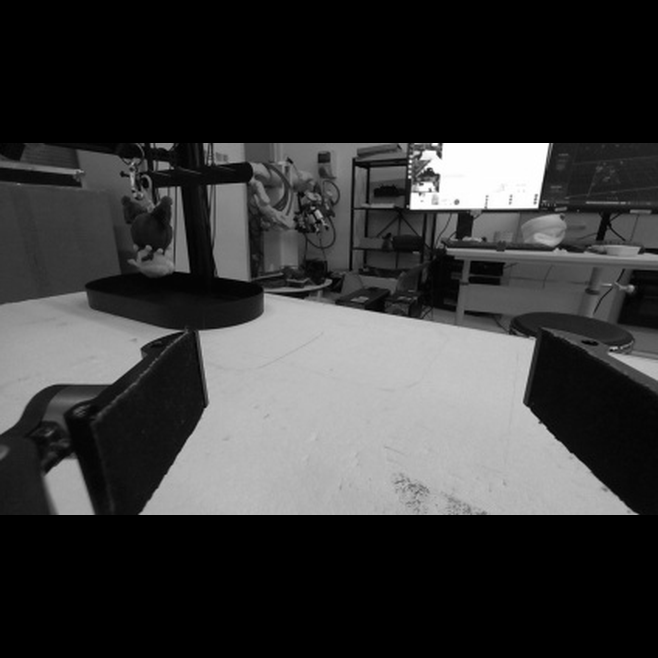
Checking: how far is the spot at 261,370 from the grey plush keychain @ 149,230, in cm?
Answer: About 37.4 cm
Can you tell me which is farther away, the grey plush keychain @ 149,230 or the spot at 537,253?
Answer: The spot at 537,253
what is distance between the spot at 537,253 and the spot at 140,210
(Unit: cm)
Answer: About 133.9 cm
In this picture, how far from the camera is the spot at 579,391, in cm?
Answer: About 8.0 cm
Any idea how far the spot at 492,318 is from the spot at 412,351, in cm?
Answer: About 261.6 cm
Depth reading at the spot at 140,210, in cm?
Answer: About 54.2 cm
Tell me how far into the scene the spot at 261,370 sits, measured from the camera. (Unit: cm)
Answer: About 30.3 cm
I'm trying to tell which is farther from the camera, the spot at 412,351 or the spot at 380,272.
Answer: The spot at 380,272
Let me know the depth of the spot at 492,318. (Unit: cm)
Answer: About 266.5 cm
